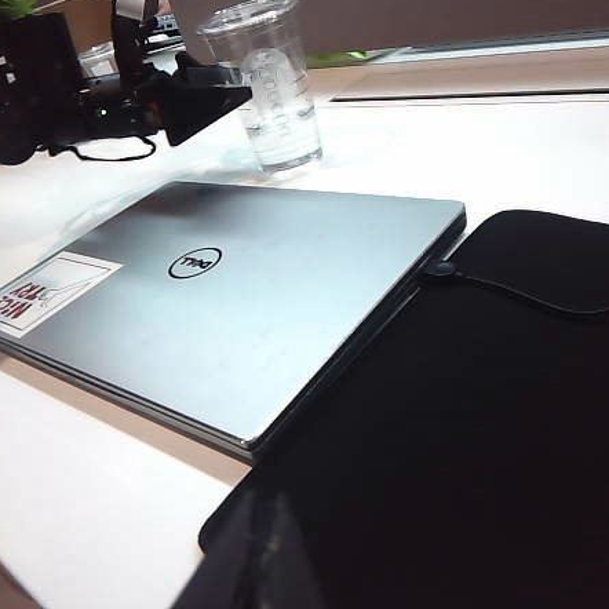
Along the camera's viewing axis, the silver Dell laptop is 39 cm out.
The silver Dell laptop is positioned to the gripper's left.
